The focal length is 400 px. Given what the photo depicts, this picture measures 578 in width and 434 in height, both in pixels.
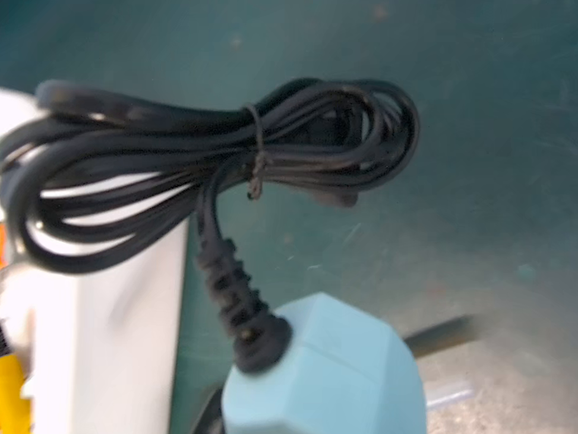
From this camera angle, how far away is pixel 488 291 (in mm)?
215

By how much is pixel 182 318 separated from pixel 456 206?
21.7cm

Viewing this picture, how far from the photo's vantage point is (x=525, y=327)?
211 mm

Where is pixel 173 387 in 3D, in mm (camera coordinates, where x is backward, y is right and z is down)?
(-335, -95, 128)

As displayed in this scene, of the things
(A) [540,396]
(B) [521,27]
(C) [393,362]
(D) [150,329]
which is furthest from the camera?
(D) [150,329]

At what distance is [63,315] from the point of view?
0.188m

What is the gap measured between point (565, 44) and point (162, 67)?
0.245m

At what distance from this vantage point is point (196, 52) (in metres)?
0.270

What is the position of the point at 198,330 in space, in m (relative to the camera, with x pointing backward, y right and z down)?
(-0.312, -0.070, 0.080)

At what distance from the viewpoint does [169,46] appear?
0.279 m

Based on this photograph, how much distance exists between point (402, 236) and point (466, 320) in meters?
0.054

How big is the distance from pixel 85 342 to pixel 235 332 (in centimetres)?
17.1

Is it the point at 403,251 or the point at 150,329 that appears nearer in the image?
the point at 403,251

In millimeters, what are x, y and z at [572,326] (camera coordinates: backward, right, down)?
(-201, 139, 49)

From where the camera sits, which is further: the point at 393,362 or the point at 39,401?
the point at 39,401

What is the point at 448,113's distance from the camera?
0.207 meters

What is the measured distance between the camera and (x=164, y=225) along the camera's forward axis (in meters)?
0.092

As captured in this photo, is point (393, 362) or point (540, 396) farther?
point (540, 396)

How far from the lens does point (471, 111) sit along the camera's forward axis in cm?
20.3

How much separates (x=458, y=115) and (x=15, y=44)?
1.263 ft

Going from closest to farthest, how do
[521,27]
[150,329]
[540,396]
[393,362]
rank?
[393,362], [521,27], [540,396], [150,329]

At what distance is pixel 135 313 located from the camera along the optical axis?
0.254 metres
